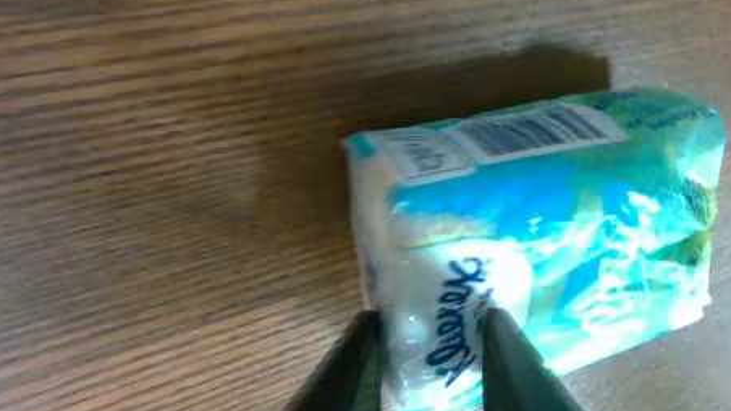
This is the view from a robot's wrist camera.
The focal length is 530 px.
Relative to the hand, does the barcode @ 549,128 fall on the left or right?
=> Right for the barcode @ 549,128.
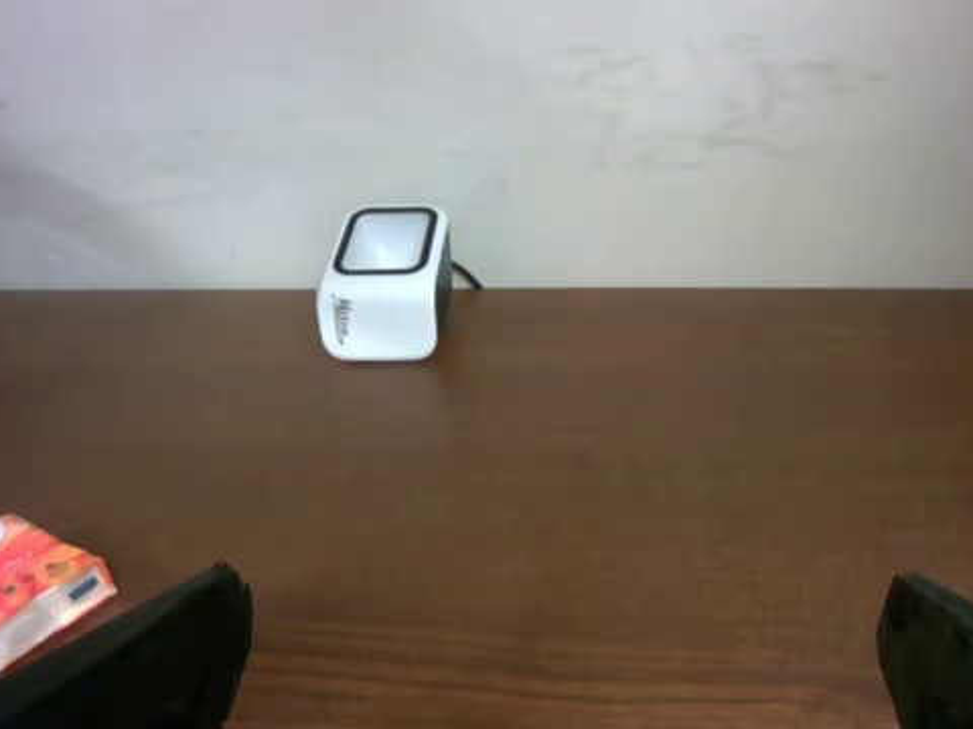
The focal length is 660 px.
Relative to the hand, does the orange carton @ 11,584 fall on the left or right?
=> Left for the orange carton @ 11,584.
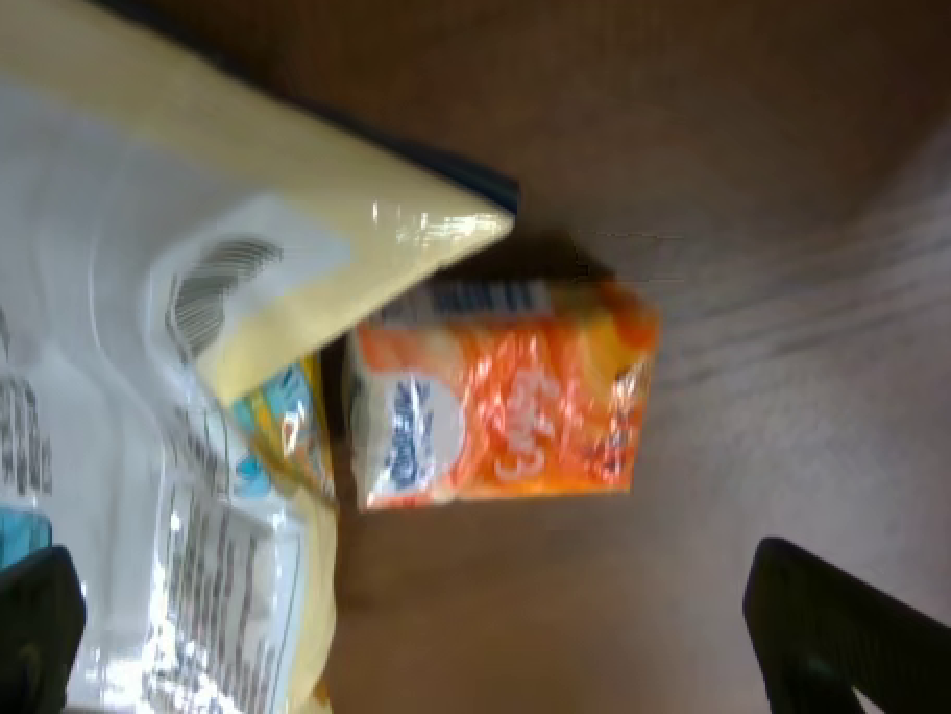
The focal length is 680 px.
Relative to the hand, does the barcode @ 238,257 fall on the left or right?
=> Left for the barcode @ 238,257.
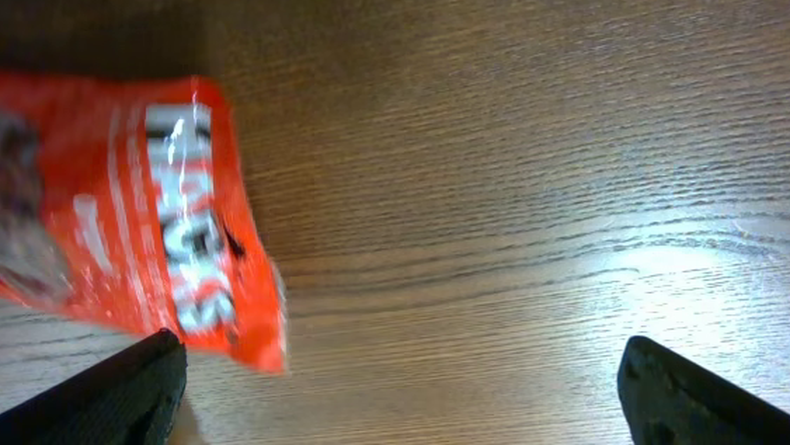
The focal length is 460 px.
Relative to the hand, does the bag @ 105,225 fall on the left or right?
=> Left for the bag @ 105,225.
